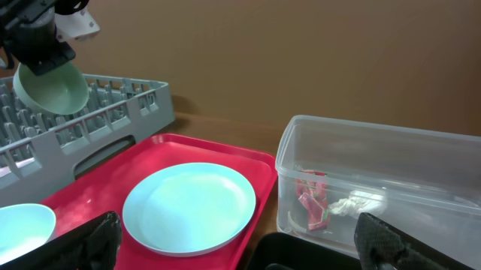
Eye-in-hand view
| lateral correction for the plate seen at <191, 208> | left |
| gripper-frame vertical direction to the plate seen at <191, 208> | down |
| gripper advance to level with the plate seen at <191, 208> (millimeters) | 208 |
